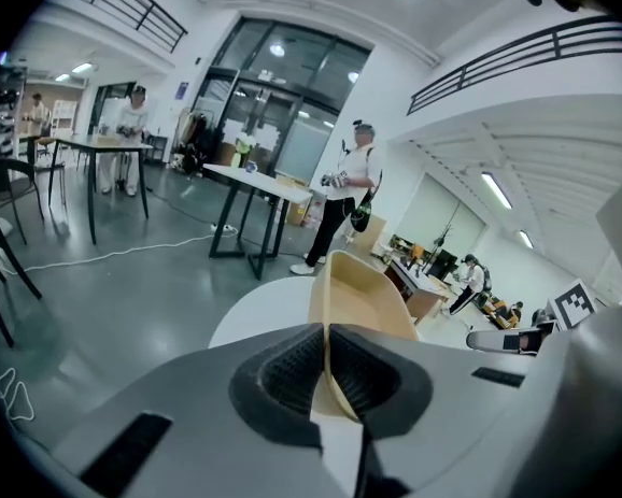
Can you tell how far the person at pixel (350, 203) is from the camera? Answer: about 1.48 meters
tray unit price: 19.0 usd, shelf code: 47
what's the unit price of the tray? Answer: 19.0 usd
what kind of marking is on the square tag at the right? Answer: a black and white blocky pattern
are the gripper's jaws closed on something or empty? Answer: closed on something
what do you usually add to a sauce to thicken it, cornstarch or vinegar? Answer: cornstarch
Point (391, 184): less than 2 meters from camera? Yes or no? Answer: no
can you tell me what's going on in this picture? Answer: a gripper holds the edge of a tan tray-like container in a big indoor workspace, with several people standing around at tables.
